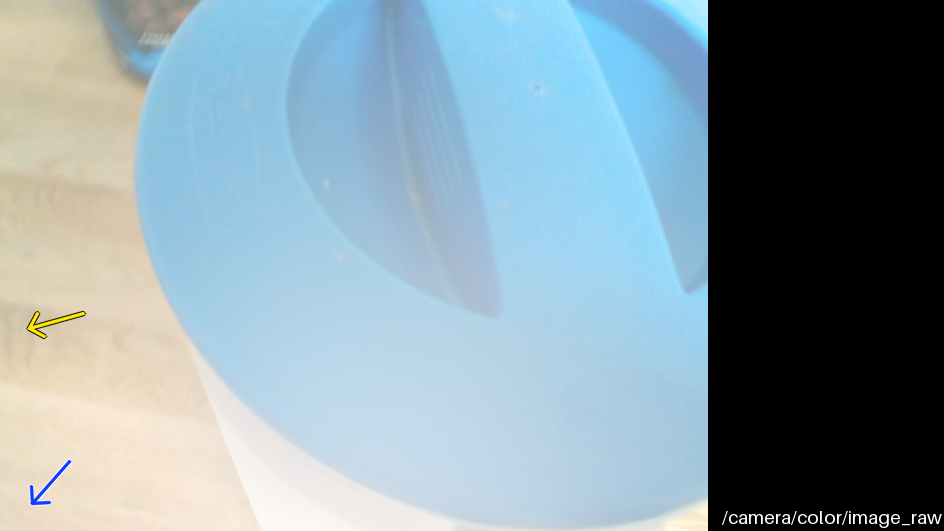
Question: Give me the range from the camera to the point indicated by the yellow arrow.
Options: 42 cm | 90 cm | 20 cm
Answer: 42 cm

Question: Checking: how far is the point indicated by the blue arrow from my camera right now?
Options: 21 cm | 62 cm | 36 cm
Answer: 36 cm

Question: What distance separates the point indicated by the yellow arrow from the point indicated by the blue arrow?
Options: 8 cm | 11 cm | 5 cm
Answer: 11 cm

